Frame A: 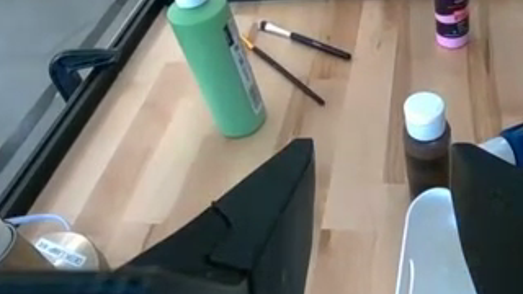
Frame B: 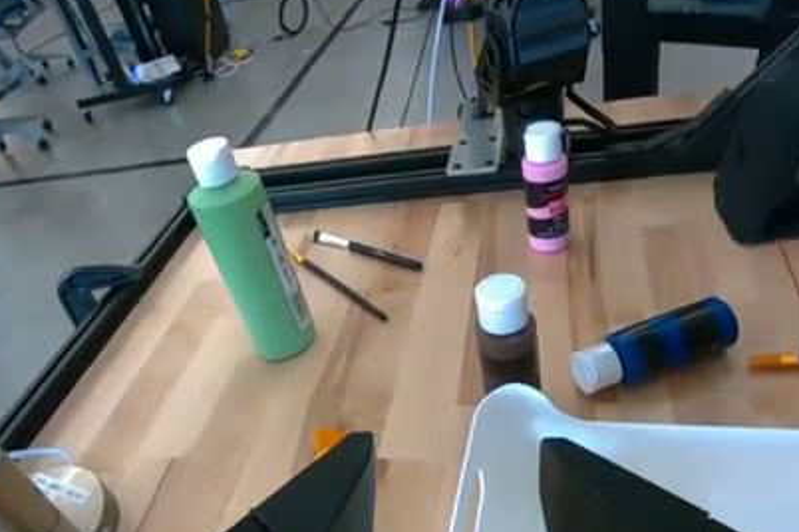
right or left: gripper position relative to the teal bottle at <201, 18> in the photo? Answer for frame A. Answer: Right
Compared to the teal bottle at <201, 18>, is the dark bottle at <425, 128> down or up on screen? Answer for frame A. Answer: Down
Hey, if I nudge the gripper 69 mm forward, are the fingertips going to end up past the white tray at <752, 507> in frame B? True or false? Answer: False
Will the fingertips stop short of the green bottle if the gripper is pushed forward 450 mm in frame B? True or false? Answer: False
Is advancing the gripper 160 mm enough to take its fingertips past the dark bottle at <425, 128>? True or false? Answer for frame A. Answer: False
